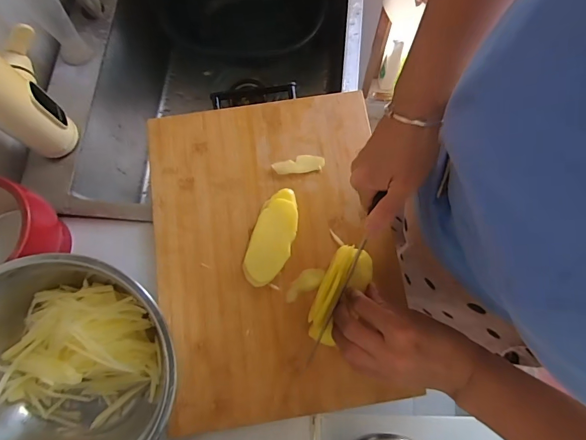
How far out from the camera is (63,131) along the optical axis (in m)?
0.482

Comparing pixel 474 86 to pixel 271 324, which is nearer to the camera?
pixel 474 86

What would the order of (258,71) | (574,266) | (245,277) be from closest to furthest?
(574,266), (245,277), (258,71)

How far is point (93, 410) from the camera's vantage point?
1.465 ft

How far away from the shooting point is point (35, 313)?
42.4 cm

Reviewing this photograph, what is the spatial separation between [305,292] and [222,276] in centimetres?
10.5

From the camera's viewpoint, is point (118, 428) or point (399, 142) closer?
point (399, 142)

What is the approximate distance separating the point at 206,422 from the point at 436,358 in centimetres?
26.3

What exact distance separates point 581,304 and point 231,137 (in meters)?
0.420

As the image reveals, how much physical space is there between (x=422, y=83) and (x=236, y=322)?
1.070 ft

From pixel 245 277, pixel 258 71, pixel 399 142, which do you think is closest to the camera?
pixel 399 142

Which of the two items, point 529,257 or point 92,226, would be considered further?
point 92,226

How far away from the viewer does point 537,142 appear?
0.570ft

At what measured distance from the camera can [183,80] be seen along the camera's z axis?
2.512 ft

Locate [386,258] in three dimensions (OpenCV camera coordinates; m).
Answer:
(0.114, 0.047, 0.446)

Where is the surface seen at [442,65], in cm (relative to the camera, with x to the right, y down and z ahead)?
(12.7, -13.2, 31.3)

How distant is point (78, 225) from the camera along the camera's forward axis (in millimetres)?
502

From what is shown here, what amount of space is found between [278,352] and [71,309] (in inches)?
9.37

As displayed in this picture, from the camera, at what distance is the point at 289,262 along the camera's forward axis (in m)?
0.454

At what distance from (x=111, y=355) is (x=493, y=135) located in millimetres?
427

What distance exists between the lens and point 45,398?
0.439 meters

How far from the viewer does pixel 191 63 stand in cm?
77.2

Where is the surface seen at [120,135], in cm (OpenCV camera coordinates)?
(-29.4, -14.3, 63.4)
